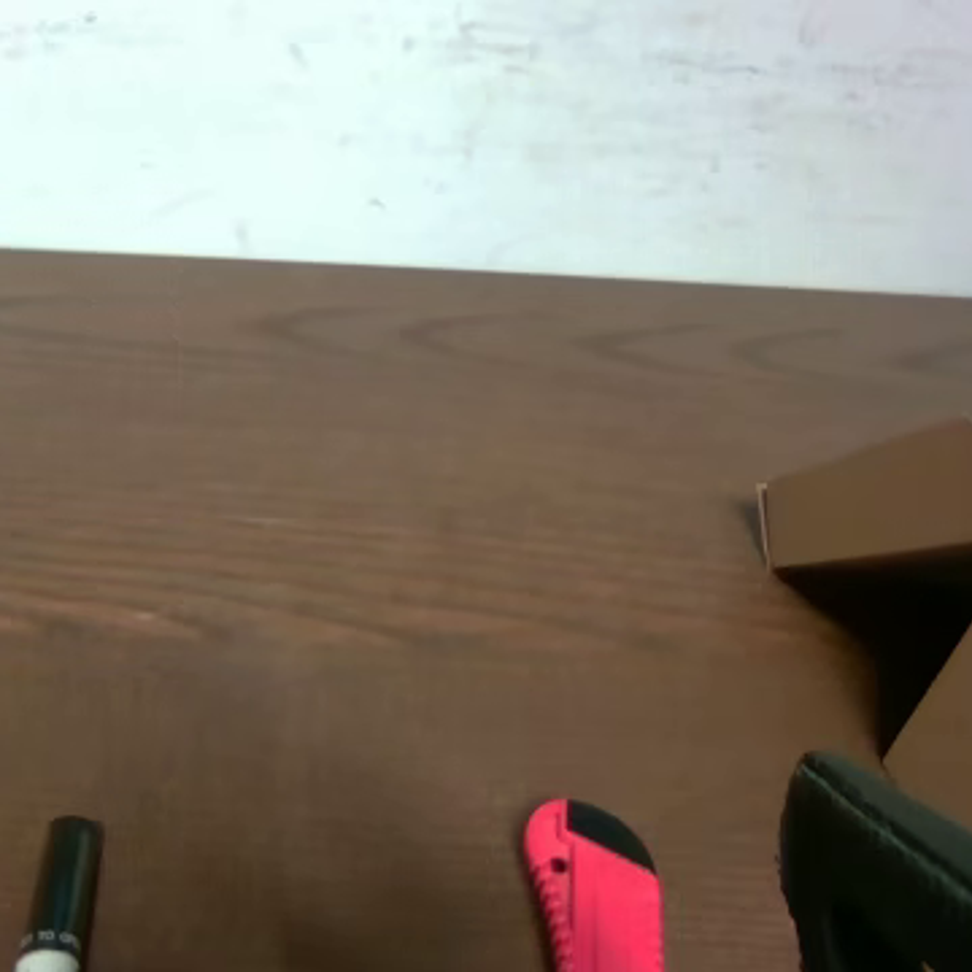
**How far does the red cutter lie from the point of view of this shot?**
24.4 cm

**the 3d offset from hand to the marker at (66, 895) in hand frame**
7.8 cm to the left; 12.6 cm down; 8.8 cm forward

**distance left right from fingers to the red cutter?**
6.3 cm to the right

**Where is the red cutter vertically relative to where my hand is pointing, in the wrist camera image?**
12.9 cm down

